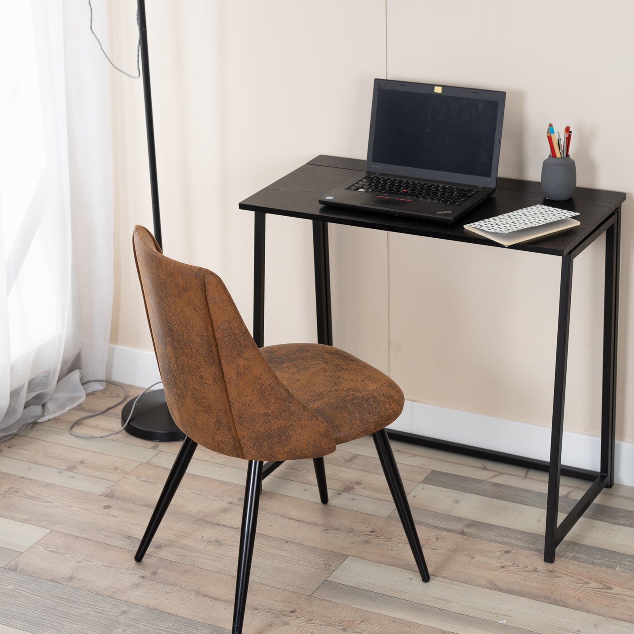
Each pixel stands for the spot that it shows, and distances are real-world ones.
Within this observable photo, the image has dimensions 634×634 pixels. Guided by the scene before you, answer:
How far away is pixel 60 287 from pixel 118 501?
0.70 meters

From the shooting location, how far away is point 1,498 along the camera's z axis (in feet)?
8.39

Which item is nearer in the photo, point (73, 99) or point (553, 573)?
point (553, 573)

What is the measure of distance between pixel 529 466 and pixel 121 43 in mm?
1609

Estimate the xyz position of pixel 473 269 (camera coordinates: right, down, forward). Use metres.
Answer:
(0.39, -0.12, 2.57)

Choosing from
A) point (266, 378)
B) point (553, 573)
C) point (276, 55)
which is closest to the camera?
point (266, 378)

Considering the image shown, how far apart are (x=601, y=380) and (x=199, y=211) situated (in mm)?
1198

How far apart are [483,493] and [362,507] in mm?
310

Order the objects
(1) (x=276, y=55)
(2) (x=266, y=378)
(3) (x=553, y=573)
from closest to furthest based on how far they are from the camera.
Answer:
(2) (x=266, y=378), (3) (x=553, y=573), (1) (x=276, y=55)

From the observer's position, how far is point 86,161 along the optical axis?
2.89 metres

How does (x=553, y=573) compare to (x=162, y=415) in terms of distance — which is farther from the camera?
(x=162, y=415)

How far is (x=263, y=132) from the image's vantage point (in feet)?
8.93

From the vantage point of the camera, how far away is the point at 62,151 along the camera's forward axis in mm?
2817

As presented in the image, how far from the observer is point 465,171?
2378 mm

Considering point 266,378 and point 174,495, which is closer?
point 266,378

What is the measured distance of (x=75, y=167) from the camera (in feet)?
9.49

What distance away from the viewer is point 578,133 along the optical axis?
7.69 ft

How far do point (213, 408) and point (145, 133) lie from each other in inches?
50.3

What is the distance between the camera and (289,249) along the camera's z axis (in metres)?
2.79

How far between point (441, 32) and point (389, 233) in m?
0.52

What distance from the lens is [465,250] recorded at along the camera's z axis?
2.57 metres

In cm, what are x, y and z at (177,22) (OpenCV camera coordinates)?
(-38, -80, 275)

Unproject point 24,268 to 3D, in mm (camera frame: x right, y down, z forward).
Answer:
(-812, -136, 2804)
